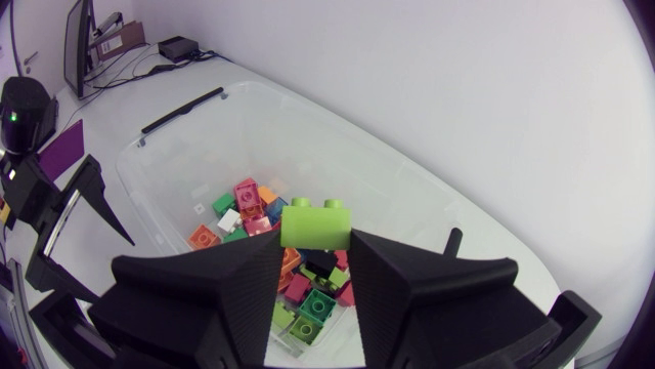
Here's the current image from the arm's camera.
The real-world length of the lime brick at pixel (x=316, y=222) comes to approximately 3.2 centimeters.
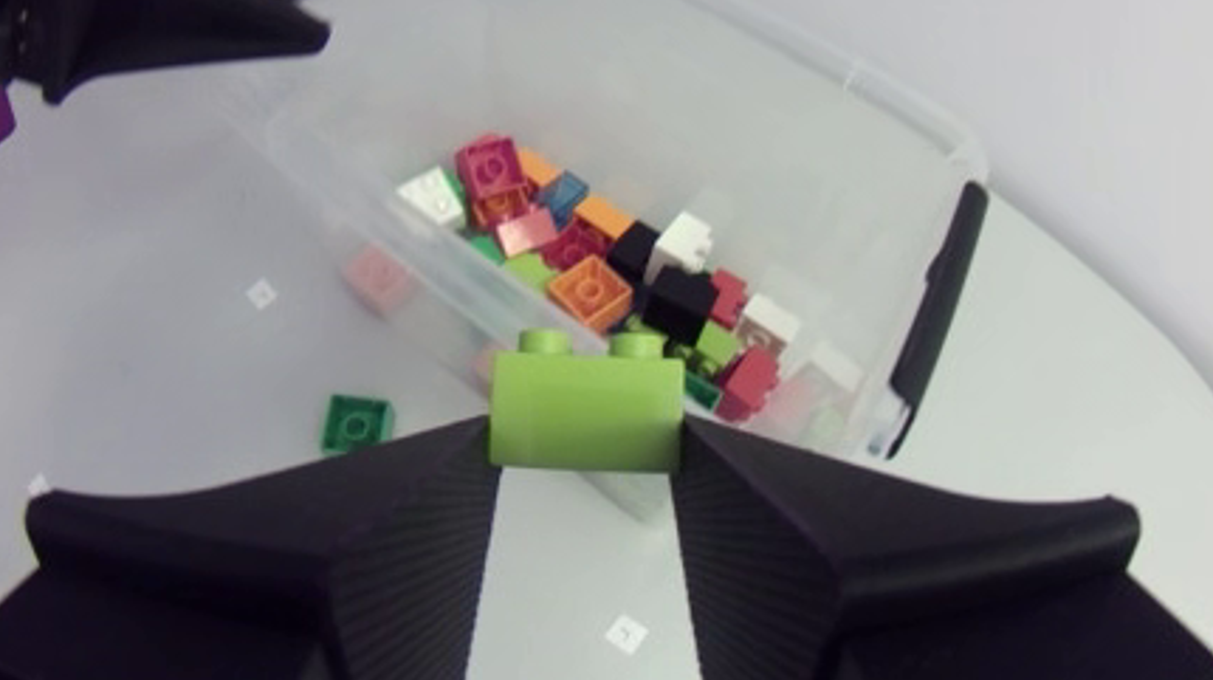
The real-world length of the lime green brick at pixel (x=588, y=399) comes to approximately 3.1 centimeters.
